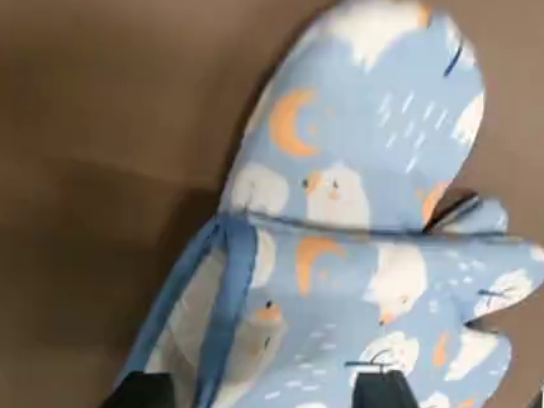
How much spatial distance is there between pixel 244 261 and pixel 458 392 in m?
0.204

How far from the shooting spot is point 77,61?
16.1cm

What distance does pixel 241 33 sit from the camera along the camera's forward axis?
178mm

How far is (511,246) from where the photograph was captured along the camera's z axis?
241 mm

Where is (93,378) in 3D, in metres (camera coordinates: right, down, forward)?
(-0.078, 0.076, 0.214)

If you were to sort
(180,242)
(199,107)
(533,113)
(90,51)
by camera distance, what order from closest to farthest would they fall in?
(90,51), (199,107), (180,242), (533,113)

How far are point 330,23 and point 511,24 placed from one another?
0.355ft

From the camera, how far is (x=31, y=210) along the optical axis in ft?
0.572

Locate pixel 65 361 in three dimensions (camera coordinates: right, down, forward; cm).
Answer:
(-8.6, 6.6, 20.5)

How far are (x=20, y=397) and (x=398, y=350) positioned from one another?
166mm

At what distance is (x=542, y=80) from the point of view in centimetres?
24.7

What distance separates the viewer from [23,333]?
0.192m

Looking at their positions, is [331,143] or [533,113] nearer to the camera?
[331,143]

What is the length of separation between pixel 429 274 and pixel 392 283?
23mm

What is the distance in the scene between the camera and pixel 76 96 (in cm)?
16.5

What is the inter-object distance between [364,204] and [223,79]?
0.254 ft

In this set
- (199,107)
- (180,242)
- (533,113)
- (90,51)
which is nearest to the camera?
(90,51)

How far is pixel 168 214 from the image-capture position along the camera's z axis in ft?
0.641

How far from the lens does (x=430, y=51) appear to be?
0.186 m

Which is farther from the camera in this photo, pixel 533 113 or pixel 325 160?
pixel 533 113

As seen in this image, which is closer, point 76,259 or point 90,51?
point 90,51

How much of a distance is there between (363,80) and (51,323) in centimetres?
15.2

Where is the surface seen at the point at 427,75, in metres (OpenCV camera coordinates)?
(0.061, -0.050, 0.191)
